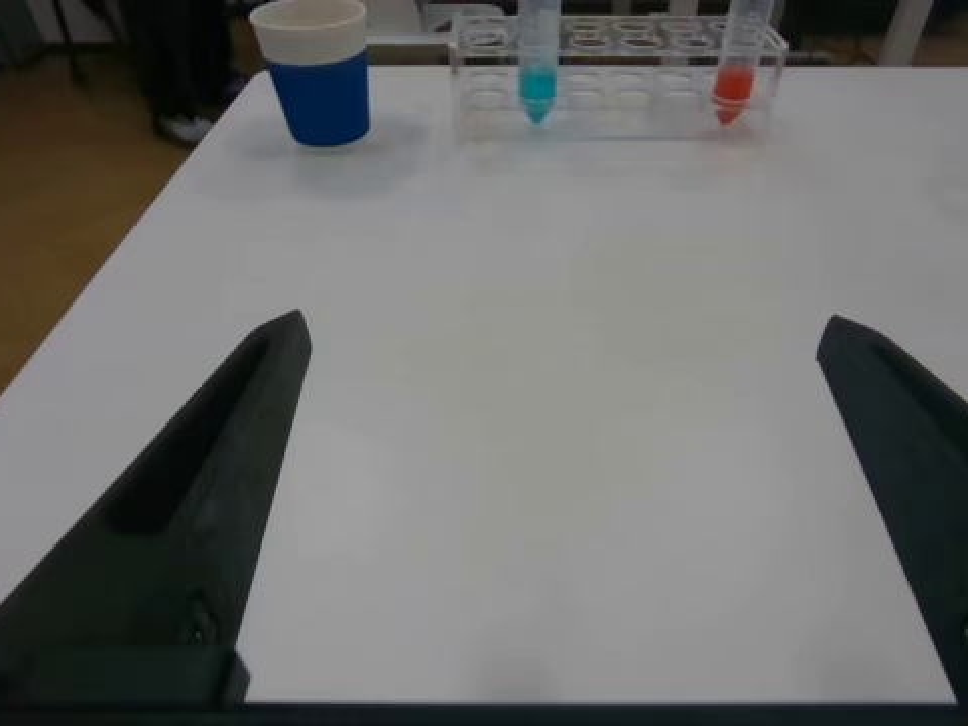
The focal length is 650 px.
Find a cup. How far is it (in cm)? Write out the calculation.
Position in the image: (311, 31)
Opposite edges: (270, 74), (365, 72)
Size in pixels = sqrt((365 - 270)^2 + (74 - 72)^2) = 95 px
True size: about 6.4 cm
Depth = focal length * true size / size in pixels = 650 * 6.4 / 95 = 43.8 cm
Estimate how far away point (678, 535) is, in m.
0.254
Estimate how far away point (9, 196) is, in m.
1.874
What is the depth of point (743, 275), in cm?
37.6
